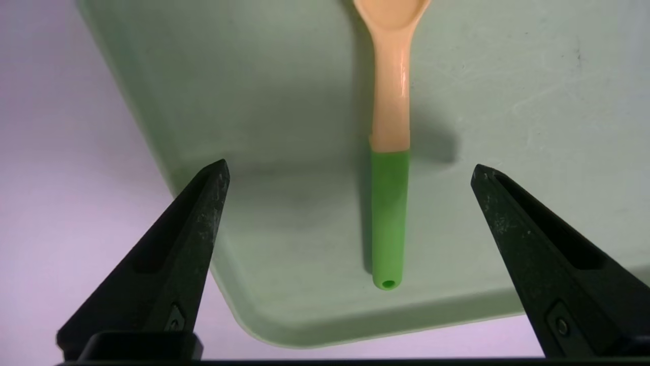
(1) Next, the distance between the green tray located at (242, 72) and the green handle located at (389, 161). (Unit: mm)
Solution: 61
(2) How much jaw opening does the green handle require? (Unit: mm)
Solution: 14
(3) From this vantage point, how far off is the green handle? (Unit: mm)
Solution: 120
